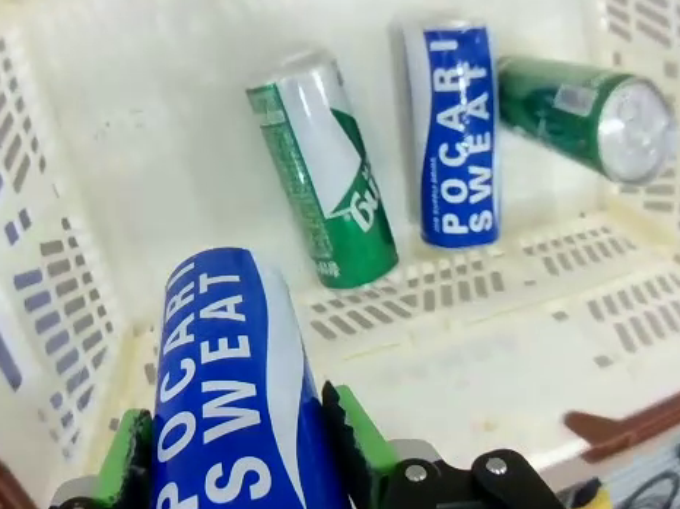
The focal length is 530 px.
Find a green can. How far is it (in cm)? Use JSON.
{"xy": [326, 166], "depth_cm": 27.3}
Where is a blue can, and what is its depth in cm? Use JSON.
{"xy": [453, 136], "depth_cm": 27.1}
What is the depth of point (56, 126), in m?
0.297
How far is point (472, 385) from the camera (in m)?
0.235
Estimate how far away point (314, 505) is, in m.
0.105
